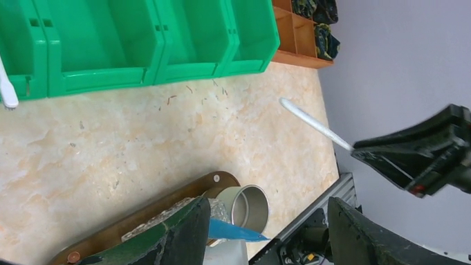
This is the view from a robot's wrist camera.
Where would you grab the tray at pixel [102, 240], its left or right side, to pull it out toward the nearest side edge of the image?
Left.

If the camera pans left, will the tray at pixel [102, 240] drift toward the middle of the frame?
Yes.

